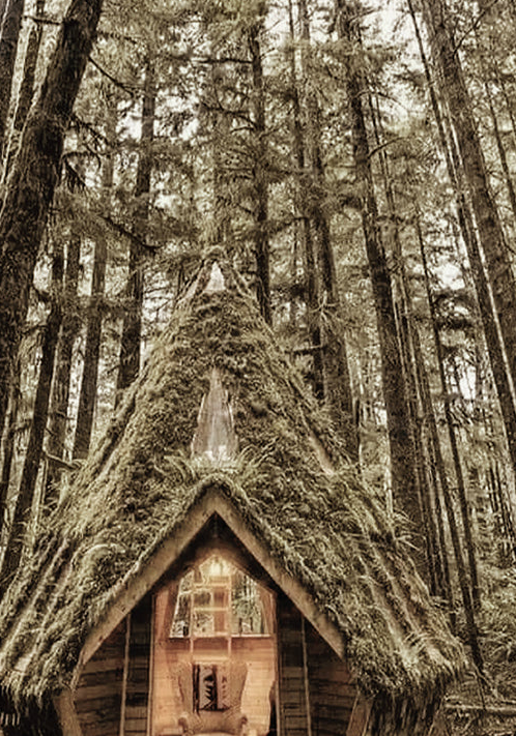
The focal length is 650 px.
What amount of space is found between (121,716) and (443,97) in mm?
11120

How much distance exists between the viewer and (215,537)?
5.63 m

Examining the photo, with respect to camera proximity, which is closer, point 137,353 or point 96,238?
point 96,238

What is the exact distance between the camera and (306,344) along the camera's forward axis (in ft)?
40.7

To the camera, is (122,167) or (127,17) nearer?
(127,17)

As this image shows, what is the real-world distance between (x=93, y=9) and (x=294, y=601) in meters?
4.84

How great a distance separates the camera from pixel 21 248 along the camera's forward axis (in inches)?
175

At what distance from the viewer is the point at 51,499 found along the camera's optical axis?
11.5 meters

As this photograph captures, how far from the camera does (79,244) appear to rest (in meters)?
11.5

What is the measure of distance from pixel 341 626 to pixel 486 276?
8871 millimetres

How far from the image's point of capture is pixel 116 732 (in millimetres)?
5579

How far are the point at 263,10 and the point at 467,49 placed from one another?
374 centimetres

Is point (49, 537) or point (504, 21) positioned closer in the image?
point (49, 537)

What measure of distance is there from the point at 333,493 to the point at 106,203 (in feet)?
22.0

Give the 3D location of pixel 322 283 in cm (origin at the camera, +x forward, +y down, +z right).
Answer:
(1198, -142, 111)

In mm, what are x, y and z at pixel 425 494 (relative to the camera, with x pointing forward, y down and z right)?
(12126, 2423, 3091)

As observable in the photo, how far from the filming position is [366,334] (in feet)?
57.8

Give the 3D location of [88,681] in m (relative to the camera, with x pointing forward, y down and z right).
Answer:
(5.62, 2.95, -1.59)

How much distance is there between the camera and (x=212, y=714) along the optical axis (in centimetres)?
880

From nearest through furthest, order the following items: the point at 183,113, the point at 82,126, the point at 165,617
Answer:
the point at 82,126, the point at 165,617, the point at 183,113

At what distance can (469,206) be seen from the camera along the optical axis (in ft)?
39.2

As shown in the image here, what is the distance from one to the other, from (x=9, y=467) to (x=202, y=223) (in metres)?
5.40

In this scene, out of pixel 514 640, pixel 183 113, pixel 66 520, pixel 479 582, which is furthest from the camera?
pixel 479 582
